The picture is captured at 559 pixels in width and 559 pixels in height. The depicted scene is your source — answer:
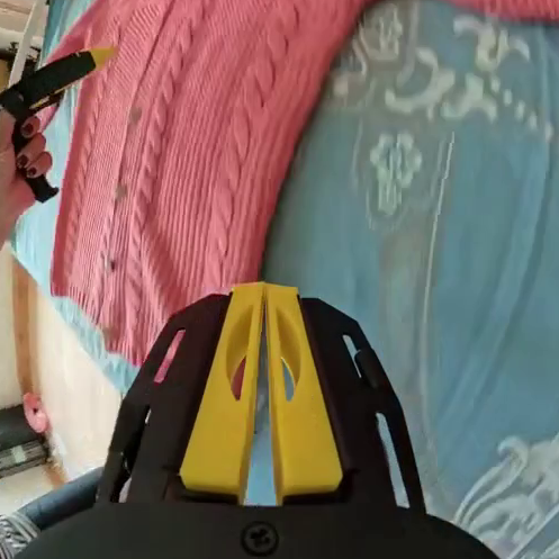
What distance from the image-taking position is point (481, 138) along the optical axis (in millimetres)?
156

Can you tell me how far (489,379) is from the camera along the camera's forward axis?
158 millimetres

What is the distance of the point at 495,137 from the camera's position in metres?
0.151

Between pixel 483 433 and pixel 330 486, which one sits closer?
pixel 330 486

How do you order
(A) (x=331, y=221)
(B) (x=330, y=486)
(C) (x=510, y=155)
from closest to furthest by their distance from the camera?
(B) (x=330, y=486) < (C) (x=510, y=155) < (A) (x=331, y=221)

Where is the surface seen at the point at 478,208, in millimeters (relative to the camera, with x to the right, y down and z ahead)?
(116, -42, 161)

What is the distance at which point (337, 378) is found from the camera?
0.264 feet

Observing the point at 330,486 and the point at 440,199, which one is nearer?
the point at 330,486

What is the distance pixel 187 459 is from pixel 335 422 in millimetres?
35

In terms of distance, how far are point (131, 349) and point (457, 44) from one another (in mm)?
432

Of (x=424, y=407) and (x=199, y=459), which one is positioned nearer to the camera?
(x=199, y=459)

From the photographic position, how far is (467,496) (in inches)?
6.27

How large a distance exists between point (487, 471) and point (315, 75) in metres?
0.293

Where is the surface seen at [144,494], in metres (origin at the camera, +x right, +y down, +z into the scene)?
(-0.027, 0.043, 0.051)

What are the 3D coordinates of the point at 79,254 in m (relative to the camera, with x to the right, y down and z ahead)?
(-0.303, -0.040, 0.418)

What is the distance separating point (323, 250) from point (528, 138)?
0.152 m

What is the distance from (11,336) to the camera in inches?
96.46

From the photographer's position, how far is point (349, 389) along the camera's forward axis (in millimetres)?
78

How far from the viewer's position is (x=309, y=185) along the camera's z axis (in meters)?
0.221

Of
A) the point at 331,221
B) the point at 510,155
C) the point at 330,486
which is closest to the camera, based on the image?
the point at 330,486

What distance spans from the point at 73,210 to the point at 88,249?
0.080 m

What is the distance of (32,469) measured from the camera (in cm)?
240.7

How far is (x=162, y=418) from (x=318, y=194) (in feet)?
0.609
